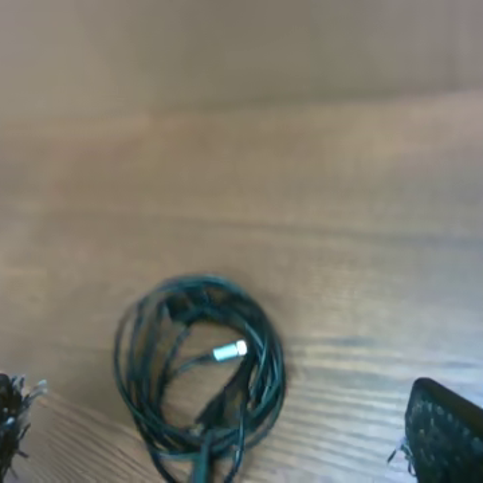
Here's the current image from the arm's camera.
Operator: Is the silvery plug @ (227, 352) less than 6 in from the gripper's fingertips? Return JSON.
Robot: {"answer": false}
